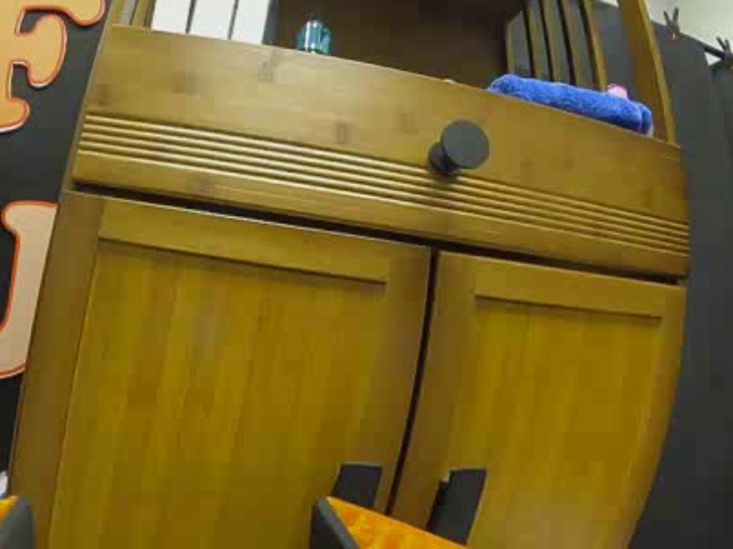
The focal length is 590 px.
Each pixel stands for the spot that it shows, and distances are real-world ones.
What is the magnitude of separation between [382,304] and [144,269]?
17.9cm

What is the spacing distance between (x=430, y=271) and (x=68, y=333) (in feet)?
0.915

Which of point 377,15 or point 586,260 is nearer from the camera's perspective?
point 586,260

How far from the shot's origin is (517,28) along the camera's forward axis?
0.941 m

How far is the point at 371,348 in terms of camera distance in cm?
44.0

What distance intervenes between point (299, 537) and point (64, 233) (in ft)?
1.062

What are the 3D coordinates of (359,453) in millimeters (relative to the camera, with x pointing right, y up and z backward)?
(2, -157, -438)

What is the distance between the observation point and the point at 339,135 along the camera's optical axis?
441mm

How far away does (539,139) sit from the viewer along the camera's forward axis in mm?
500

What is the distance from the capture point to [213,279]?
400 mm

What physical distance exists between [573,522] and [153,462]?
0.388m

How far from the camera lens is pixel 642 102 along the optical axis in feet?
2.014

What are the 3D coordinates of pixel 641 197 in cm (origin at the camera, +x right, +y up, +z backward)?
(27.6, 7.5, -52.6)

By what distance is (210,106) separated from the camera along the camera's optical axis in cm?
41.2

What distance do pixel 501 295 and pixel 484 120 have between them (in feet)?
0.545

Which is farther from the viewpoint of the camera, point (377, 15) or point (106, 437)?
point (377, 15)

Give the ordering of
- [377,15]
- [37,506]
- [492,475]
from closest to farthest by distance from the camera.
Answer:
[37,506], [492,475], [377,15]

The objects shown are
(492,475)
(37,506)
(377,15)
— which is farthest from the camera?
(377,15)

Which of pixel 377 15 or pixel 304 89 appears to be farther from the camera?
pixel 377 15

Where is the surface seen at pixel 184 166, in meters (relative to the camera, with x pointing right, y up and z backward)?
(-0.130, 0.090, -0.401)

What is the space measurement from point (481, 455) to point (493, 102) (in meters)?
0.342

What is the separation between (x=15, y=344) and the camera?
2.443 ft

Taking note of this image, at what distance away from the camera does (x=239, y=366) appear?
1.338ft
